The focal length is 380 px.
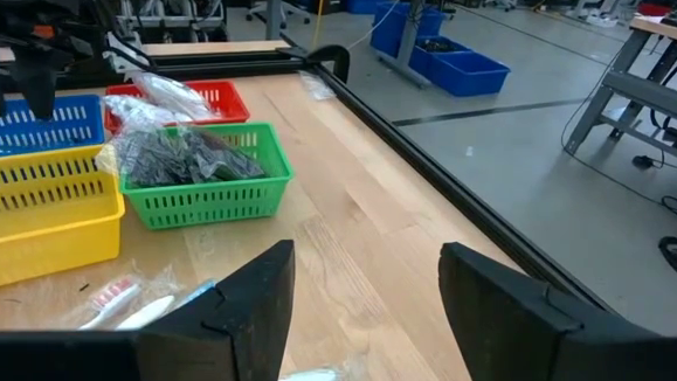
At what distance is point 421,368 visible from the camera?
286 millimetres

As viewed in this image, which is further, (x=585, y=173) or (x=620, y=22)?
(x=620, y=22)

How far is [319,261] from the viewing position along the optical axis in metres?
0.355

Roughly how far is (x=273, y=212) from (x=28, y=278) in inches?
8.22

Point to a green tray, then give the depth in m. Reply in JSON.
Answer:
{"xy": [205, 194], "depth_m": 0.338}

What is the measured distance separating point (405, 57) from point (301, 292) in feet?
10.165

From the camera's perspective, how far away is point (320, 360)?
0.280 meters

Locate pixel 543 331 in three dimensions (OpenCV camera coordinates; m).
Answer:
(0.033, 0.023, 0.062)

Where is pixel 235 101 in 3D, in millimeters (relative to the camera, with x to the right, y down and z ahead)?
(-133, -116, 483)

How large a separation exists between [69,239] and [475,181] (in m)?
1.989

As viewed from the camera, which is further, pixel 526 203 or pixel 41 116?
pixel 526 203

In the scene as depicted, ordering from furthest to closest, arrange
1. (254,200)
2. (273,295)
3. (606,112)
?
(606,112)
(254,200)
(273,295)

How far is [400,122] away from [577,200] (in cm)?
109.7

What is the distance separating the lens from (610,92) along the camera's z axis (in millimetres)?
2240

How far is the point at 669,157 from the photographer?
2612 mm

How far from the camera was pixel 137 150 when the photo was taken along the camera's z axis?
338 millimetres

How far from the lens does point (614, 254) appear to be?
5.667 feet

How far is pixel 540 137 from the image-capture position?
2.588 metres
